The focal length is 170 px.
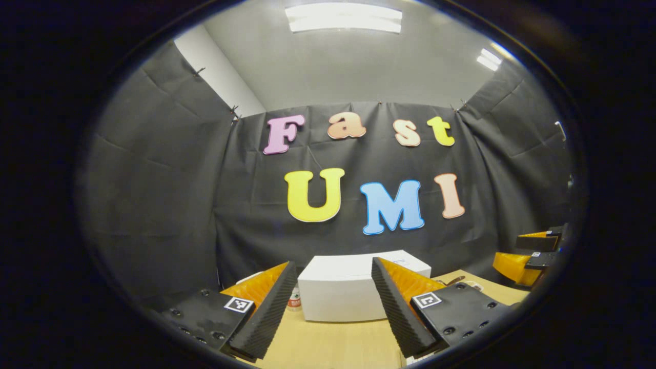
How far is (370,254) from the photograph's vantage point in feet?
2.23

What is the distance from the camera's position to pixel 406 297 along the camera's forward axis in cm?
6.8

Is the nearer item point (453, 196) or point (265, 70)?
point (453, 196)

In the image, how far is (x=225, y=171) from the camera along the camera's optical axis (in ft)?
3.24

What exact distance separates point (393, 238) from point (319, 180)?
0.57 metres

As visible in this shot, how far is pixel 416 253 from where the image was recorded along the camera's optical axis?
0.77 m

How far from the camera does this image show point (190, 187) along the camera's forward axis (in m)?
0.71

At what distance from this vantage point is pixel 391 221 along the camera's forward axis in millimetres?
847

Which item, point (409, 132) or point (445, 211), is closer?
point (445, 211)

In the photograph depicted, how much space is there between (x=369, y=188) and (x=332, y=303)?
69.3 centimetres

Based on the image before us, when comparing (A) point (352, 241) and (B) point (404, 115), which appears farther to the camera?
(B) point (404, 115)

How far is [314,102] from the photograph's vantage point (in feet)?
7.84

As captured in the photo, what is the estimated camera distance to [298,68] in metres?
1.66

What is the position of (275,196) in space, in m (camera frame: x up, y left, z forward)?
(-0.055, 0.316, 0.938)

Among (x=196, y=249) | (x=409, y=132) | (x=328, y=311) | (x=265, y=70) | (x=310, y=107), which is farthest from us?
(x=265, y=70)

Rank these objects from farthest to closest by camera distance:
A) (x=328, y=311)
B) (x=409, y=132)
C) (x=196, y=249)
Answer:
(x=409, y=132) → (x=196, y=249) → (x=328, y=311)

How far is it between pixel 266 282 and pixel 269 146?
110.6 centimetres

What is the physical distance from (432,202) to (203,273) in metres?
1.49

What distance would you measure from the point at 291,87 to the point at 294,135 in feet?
5.53

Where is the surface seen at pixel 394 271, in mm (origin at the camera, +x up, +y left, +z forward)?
(-75, -53, 107)

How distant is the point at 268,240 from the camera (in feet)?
2.81

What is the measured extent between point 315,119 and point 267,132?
1.254 feet

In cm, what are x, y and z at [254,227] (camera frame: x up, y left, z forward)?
(-26.9, 44.1, 87.9)
